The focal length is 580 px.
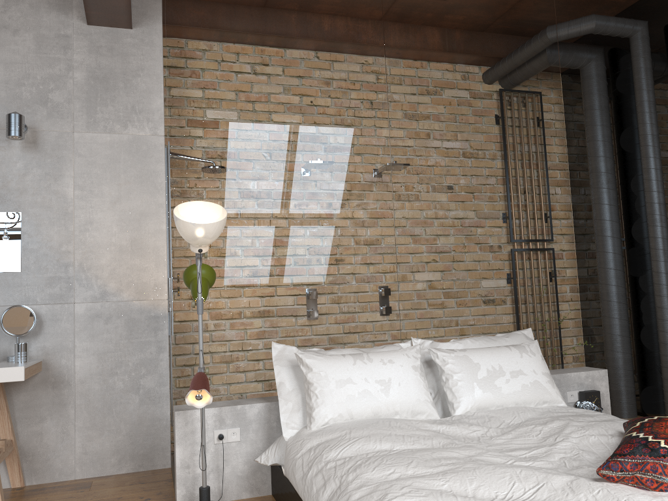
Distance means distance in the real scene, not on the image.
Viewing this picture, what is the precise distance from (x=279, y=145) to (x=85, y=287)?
156 cm

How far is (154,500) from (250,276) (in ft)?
4.38

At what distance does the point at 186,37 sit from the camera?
11.4 feet

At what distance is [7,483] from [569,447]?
3.22m

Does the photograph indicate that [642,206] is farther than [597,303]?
No

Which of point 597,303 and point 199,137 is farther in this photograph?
point 597,303

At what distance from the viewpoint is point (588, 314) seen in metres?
5.30

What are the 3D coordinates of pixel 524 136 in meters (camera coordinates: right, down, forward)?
(1.37, -0.82, 4.14)

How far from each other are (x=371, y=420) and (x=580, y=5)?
3.89 metres

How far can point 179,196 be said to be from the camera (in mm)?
3371

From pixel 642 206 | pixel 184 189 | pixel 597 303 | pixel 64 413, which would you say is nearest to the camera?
pixel 184 189

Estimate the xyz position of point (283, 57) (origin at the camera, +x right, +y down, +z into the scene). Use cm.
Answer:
(-32, -122, 365)

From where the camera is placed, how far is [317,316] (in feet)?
11.6

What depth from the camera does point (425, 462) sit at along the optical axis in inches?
86.5

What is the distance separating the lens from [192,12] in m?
3.50

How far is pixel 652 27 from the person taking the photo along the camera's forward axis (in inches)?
181

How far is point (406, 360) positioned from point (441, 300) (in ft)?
2.65

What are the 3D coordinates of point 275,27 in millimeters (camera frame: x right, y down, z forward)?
(-369, -1408, 3657)

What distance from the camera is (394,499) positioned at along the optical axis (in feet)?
6.16

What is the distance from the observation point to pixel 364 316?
3.64 metres

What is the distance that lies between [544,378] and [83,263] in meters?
2.94

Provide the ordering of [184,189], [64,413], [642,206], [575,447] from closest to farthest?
[575,447], [184,189], [64,413], [642,206]
